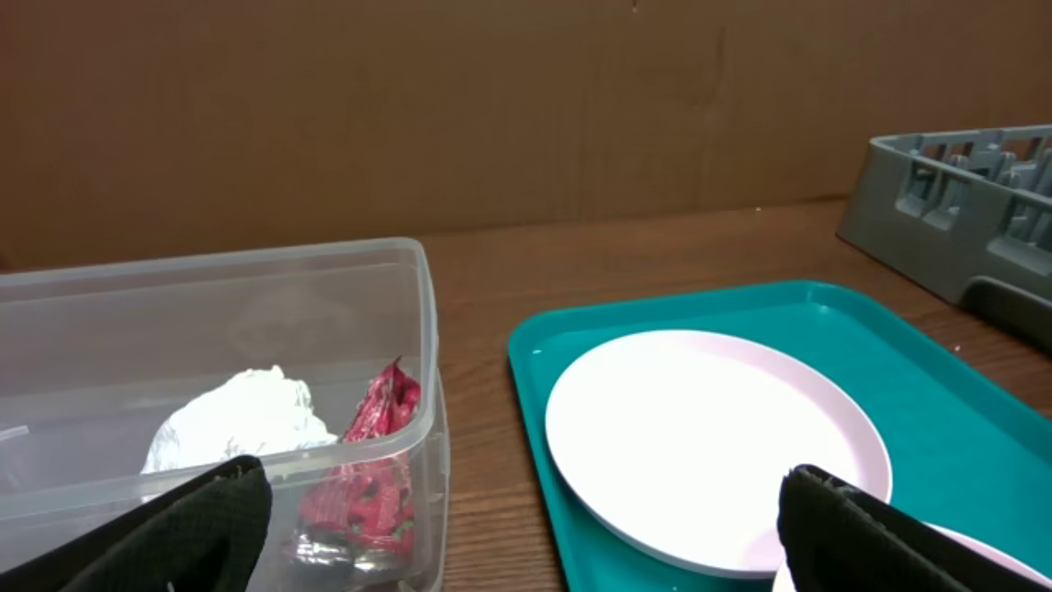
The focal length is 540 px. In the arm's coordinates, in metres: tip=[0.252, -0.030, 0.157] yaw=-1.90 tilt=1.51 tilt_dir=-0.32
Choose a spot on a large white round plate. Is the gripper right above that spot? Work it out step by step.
Large white round plate: at (687, 411)
Going straight down, the gripper lands: below the picture
Gap right in the picture ~ 0.101 m
Gap up in the picture ~ 0.194 m
Picture right, in the arm's axes = (cos(yaw), sin(yaw)) = (cos(-1.90), sin(-1.90)) = (-0.323, -0.946)
Picture up, in the arm's axes = (-sin(yaw), cos(yaw)) = (0.946, -0.323)
Move = gap right * picture right + gap up * picture up = 0.101 * (-0.323, -0.946) + 0.194 * (0.946, -0.323) = (0.151, -0.158) m
New position = tip + move = (0.252, -0.030) + (0.151, -0.158) = (0.403, -0.188) m
Length of the move = sqrt(0.151**2 + (-0.158)**2) = 0.219 m
Lined up (within 0.02 m)? 0.219 >= 0.02, so no
